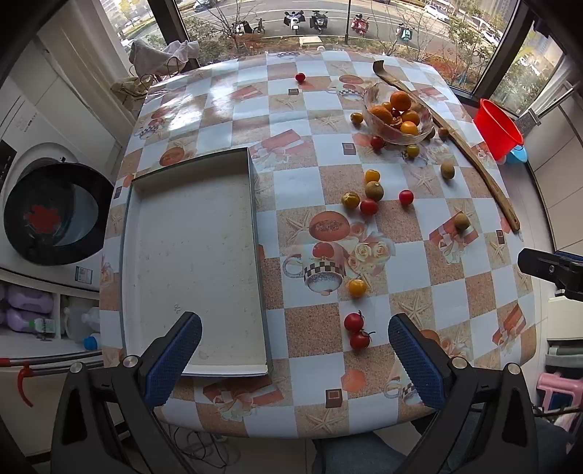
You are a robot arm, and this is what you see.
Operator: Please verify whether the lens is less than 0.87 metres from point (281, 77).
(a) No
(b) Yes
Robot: b
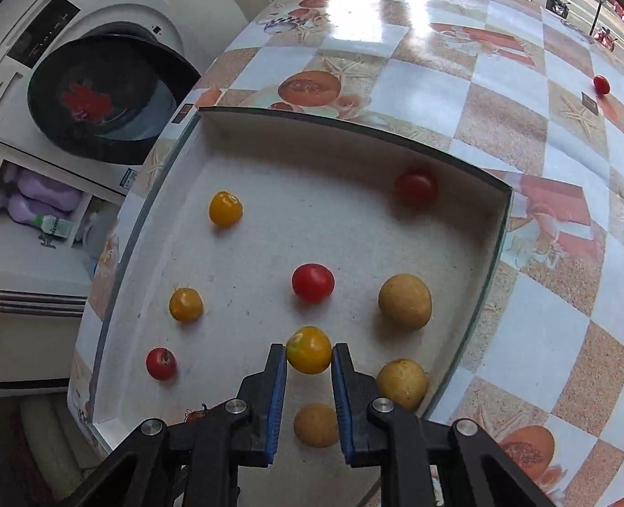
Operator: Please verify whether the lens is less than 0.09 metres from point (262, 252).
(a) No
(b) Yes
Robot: a
